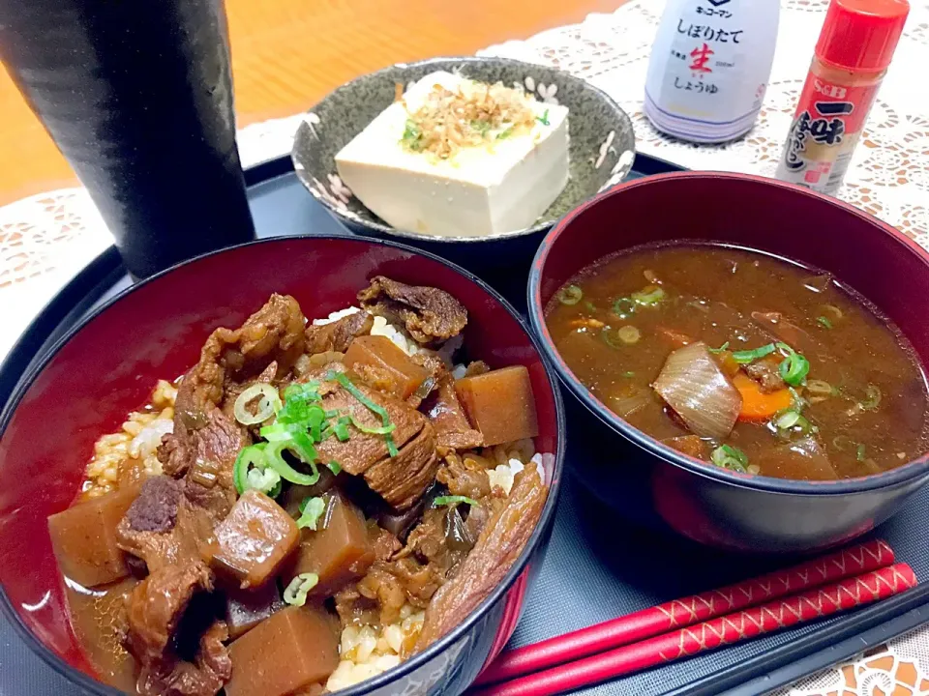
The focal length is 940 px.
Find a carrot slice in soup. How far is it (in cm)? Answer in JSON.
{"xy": [760, 399], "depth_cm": 29.1}
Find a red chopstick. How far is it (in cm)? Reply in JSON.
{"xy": [686, 612], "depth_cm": 27.3}
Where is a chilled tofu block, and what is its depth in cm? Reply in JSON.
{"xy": [460, 159], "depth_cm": 39.3}
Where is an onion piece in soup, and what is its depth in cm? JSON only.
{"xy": [699, 391], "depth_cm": 28.9}
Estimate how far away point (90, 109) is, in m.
0.307
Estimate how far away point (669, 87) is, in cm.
44.3
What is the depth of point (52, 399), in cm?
29.2
